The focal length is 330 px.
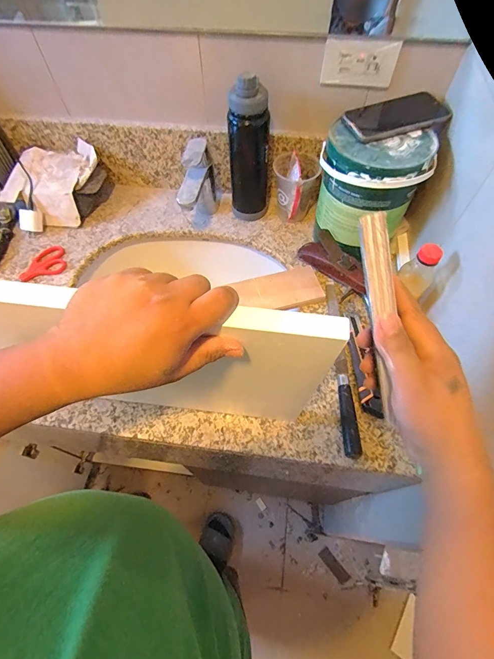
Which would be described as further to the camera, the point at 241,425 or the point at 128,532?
the point at 241,425

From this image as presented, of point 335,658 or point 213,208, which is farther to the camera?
point 335,658

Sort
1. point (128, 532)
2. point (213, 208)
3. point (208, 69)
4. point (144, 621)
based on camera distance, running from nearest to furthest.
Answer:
point (144, 621) → point (128, 532) → point (208, 69) → point (213, 208)

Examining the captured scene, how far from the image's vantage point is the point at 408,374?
24.7cm

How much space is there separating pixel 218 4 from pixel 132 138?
487mm

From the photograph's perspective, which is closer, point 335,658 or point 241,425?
point 241,425

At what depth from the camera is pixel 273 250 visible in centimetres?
71.9

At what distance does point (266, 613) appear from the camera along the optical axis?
1.11m

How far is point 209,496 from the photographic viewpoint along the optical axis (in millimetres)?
1264

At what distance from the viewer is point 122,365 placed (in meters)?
0.24

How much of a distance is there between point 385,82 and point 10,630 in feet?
2.64

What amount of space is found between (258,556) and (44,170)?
1347 millimetres

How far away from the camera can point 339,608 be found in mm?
1101

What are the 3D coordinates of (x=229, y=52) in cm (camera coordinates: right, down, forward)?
(-3.1, -49.0, 58.6)

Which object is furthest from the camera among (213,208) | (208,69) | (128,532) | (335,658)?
(335,658)

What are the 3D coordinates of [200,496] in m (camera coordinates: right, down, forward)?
(-0.177, 0.626, 1.253)

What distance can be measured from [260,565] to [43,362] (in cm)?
125.4

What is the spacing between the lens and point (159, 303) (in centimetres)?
23.8

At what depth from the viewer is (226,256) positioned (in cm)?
85.9

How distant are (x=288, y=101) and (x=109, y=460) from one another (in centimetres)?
119.5

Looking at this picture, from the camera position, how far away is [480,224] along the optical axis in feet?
1.46

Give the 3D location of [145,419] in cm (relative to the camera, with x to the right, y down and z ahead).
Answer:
(-16.3, 14.6, 53.7)

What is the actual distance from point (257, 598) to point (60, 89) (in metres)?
1.54
